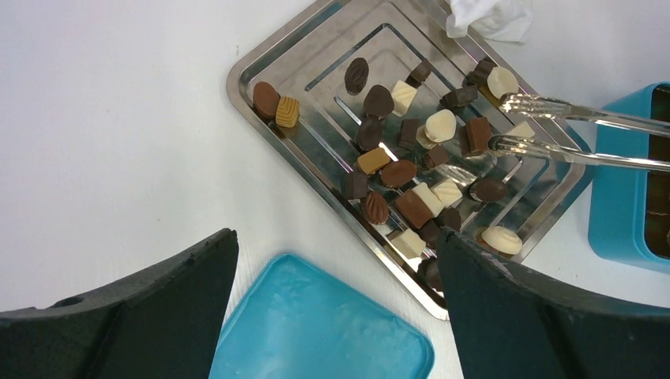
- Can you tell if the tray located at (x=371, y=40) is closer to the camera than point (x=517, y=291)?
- no
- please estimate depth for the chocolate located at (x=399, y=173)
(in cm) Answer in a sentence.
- Along the camera's viewing axis, the chocolate located at (x=399, y=173) is 34.0 centimetres out.
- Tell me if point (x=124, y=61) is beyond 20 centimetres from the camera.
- yes
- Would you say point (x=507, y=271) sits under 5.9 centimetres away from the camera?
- no
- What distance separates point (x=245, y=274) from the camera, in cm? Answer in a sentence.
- Point (x=245, y=274) lies at roughly 32.7 centimetres from the camera.
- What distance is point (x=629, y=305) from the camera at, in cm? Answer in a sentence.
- From the look of it, point (x=629, y=305) is 6.6 centimetres from the camera.
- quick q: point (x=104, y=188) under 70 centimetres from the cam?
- yes
